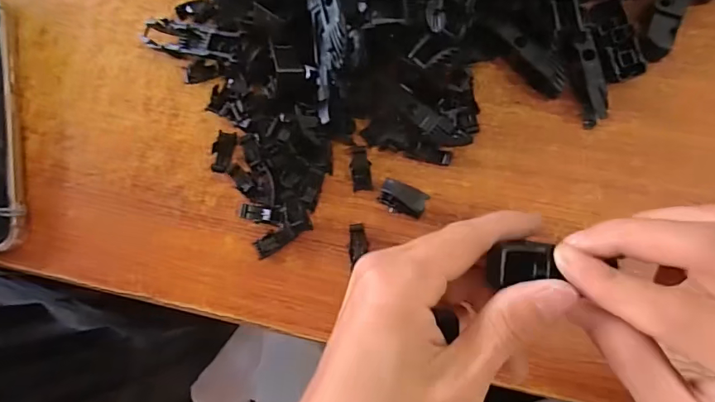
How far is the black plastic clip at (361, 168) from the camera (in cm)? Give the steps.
Opposite edges: (358, 146), (362, 190)
Actual span ≈ 2.7 cm
Apparent span = √((362 − 358)² + (190 − 146)²) = 44 px
Focal length ≈ 480 px
Distance = focal length × actual span / apparent span = 480 × 2.7 / 44 = 29.5 cm
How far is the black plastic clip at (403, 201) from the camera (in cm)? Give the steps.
Opposite edges: (380, 189), (425, 208)
Actual span ≈ 2.8 cm
Apparent span = √((425 − 380)² + (208 − 189)²) = 49 px
Distance = focal length × actual span / apparent span = 480 × 2.8 / 49 = 27.4 cm
